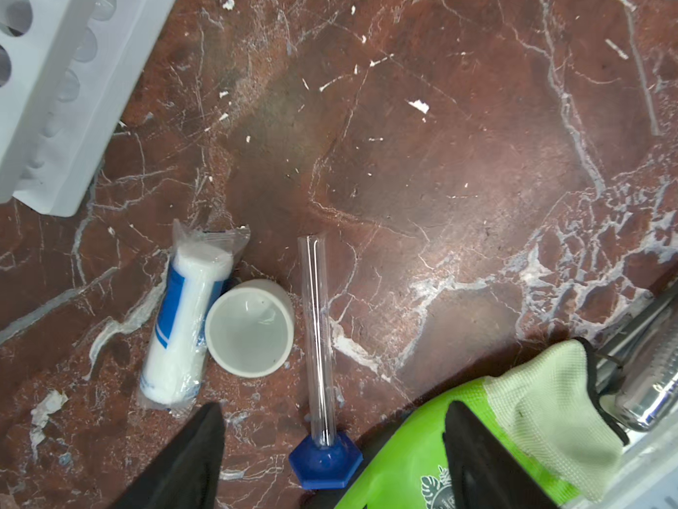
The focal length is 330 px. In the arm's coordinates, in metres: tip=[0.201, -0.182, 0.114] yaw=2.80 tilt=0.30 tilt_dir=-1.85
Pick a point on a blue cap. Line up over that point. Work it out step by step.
Blue cap: pixel (324, 468)
Going straight down, the gripper lands at: (334, 290)
Error right in the image: about -0.006 m
Error up in the image: about -0.087 m
Image right, in the arm's axes = (cos(yaw), sin(yaw)) = (cos(2.80), sin(2.80)) = (-0.942, 0.335)
Image up, in the arm's axes = (-sin(yaw), cos(yaw)) = (-0.335, -0.942)
Move = error right * image right + error up * image up = -0.006 * (-0.942, 0.335) + (-0.087) * (-0.335, -0.942) = (0.035, 0.080) m
New position = tip + move = (0.201, -0.182) + (0.035, 0.080) = (0.236, -0.102) m
Distance to move = sqrt(0.035^2 + 0.080^2) = 0.087 m
Lined up before the move (within 0.02 m)? 0.087 >= 0.02, so no
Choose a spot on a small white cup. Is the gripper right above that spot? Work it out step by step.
Small white cup: pixel (249, 321)
Going straight down, the gripper lands at: (334, 290)
Error right in the image: about -0.045 m
Error up in the image: about -0.007 m
Image right, in the arm's axes = (cos(yaw), sin(yaw)) = (cos(2.80), sin(2.80)) = (-0.942, 0.335)
Image up, in the arm's axes = (-sin(yaw), cos(yaw)) = (-0.335, -0.942)
Move = error right * image right + error up * image up = -0.045 * (-0.942, 0.335) + (-0.007) * (-0.335, -0.942) = (0.045, -0.008) m
New position = tip + move = (0.201, -0.182) + (0.045, -0.008) = (0.246, -0.190) m
Distance to move = sqrt(0.045^2 + (-0.008)^2) = 0.046 m
Lined up (within 0.02 m)? 0.046 >= 0.02, so no
